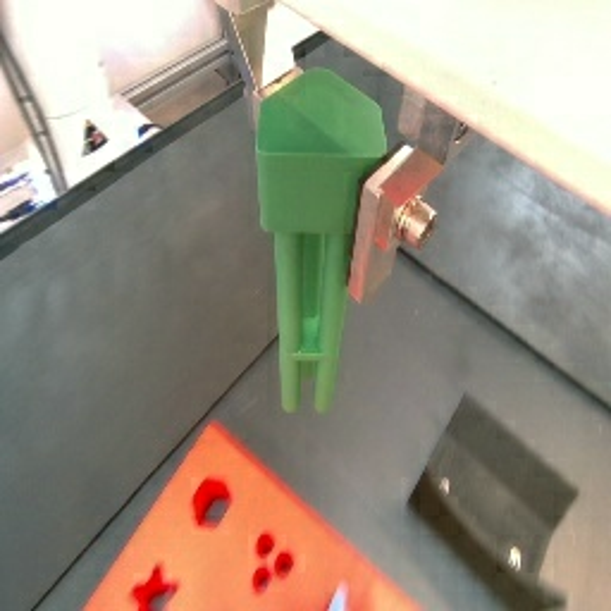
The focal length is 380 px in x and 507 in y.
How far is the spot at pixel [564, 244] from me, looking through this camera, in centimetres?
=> 44.9 cm
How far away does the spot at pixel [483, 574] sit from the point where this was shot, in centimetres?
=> 33.8 cm
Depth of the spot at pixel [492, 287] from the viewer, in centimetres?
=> 48.6 cm
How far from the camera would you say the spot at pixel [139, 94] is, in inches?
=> 31.9 in
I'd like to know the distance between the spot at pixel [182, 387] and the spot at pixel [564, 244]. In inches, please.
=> 18.4 in
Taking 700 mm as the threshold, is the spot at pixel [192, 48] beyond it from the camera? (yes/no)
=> yes
